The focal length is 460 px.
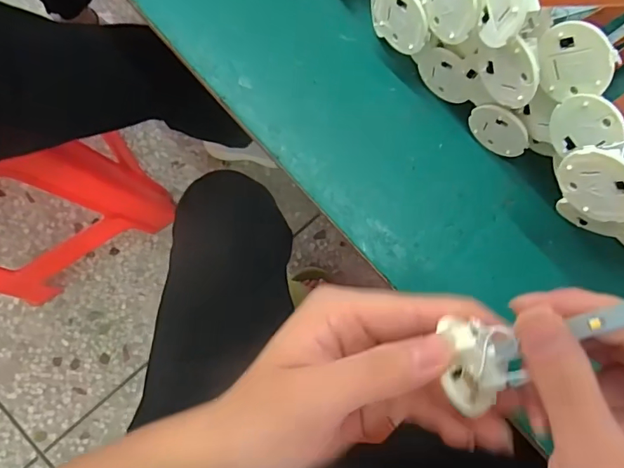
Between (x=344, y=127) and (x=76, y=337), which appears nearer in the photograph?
(x=344, y=127)

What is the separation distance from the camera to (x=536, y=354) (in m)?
0.15

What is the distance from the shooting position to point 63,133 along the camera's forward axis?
2.020 ft

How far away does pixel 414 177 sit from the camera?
293 mm

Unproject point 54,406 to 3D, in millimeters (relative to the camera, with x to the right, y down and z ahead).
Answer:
(-534, 364, 1027)

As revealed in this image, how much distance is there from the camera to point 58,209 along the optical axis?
3.598 ft

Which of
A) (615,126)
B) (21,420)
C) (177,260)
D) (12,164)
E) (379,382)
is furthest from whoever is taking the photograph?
(21,420)

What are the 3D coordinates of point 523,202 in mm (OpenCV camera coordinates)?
(136, -21, 285)

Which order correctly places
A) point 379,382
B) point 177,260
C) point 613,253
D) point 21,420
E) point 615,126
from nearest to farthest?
1. point 379,382
2. point 615,126
3. point 613,253
4. point 177,260
5. point 21,420

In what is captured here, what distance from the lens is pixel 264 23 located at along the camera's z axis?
31.8 cm

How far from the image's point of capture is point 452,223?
11.25 inches

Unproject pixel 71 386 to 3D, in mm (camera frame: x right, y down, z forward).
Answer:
(-504, 324, 1032)

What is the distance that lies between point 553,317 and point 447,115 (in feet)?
0.59

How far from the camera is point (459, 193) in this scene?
11.37 inches

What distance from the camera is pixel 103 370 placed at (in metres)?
1.03

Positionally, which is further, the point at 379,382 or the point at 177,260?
the point at 177,260

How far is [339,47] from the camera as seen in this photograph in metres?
0.31

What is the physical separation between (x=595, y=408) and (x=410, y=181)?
17.9 centimetres

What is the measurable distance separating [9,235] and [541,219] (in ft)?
3.79

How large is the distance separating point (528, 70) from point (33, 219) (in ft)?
3.75

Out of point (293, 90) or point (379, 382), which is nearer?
point (379, 382)

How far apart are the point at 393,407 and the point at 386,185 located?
5.38 inches

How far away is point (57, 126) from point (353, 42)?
447 millimetres
